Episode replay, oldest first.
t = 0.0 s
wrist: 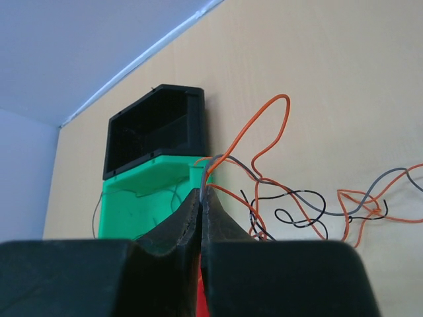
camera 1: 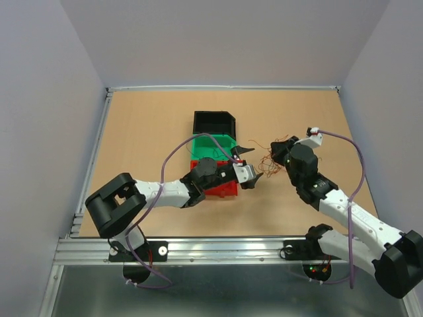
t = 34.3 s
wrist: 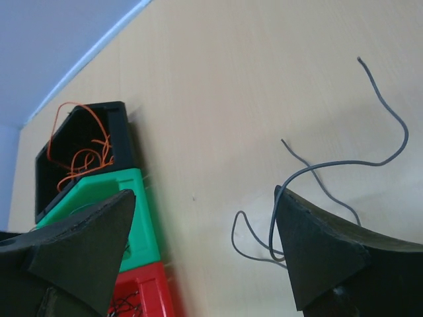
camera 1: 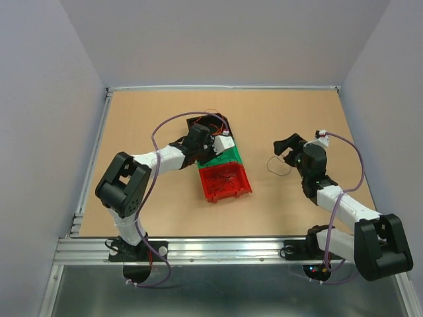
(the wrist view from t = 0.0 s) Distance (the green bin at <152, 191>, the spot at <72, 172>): 35 cm
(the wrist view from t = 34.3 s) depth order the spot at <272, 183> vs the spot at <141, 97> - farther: The spot at <141, 97>
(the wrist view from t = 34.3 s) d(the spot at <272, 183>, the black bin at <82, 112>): 29 cm
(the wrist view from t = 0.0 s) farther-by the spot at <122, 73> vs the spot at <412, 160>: 42 cm
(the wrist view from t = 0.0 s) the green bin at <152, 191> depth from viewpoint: 45 cm
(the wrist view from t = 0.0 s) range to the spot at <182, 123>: 46 cm
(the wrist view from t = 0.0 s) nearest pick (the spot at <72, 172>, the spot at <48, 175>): The spot at <72, 172>
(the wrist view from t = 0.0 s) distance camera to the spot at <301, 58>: 35 cm
